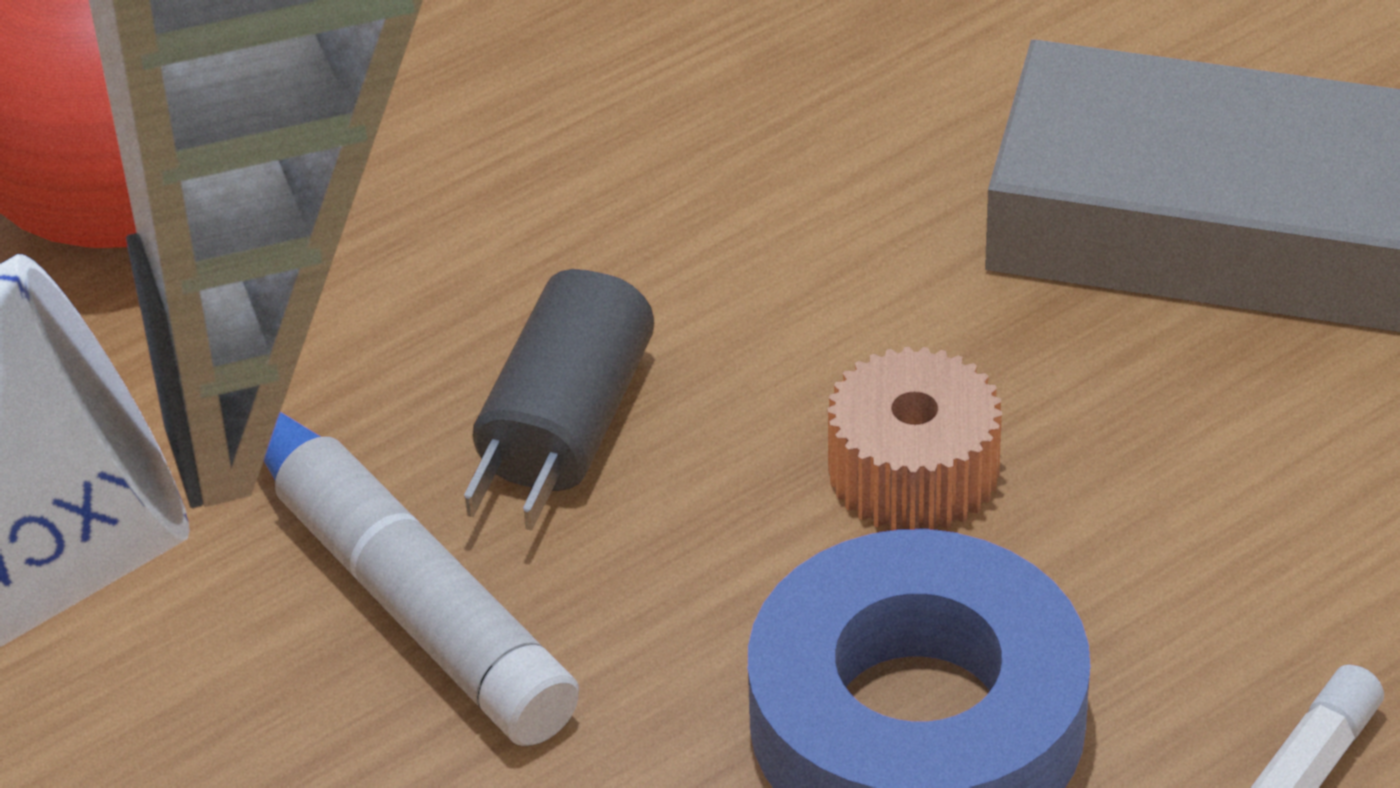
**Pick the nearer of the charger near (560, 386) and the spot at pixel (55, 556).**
The spot at pixel (55, 556)

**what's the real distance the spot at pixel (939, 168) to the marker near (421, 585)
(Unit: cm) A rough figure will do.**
Around 17 centimetres

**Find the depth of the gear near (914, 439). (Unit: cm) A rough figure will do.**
Around 72 centimetres

